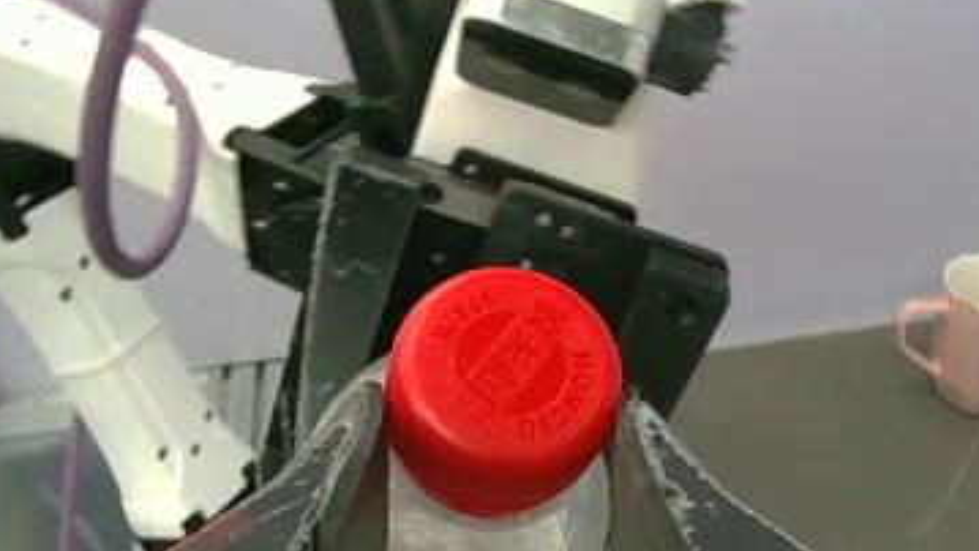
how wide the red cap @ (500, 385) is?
I'd estimate 3.3cm.
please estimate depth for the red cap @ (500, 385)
Looks like 14.1cm.
